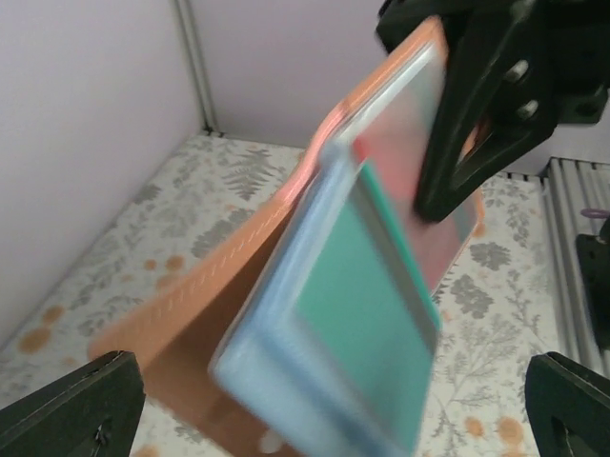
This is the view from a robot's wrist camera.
Prompt: I'd like to know the distance between the spot at pixel 215,128 and the spot at pixel 184,288.
(a) 1.962 meters
(b) 0.420 meters
(c) 4.241 meters
(d) 0.908 meters
Response: (d)

Prompt: I'd like to know the distance between the spot at pixel 416,193 and the spot at pixel 226,436.
(a) 0.209 meters
(b) 0.104 meters
(c) 0.419 meters
(d) 0.841 meters
Response: (b)

Prompt: I'd like to know the distance between the spot at pixel 59,89 and the spot at pixel 286,299.
(a) 0.620 meters
(b) 0.294 meters
Response: (a)

Prompt: From where the camera stands, is the spot at pixel 416,193 or the spot at pixel 226,436 closer?
(a) the spot at pixel 226,436
(b) the spot at pixel 416,193
Response: (a)

Prompt: Guess how far the spot at pixel 10,417 is from the lens.
(a) 0.122 meters
(b) 0.035 meters
(c) 0.228 meters
(d) 0.065 meters
Response: (d)

